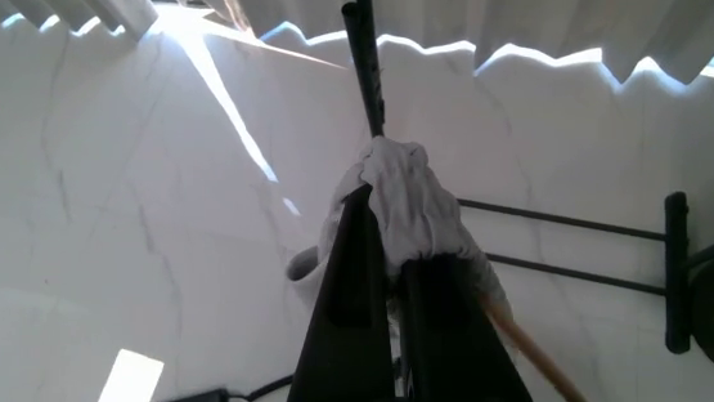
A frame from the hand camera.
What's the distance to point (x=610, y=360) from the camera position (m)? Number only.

1.00

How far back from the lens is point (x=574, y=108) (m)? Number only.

1.27

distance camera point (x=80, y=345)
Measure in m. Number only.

1.16

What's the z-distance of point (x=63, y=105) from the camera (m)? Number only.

1.56

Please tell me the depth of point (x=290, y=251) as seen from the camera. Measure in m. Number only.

1.21

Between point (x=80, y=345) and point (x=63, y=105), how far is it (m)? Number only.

0.95

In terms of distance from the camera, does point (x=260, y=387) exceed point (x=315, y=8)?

no

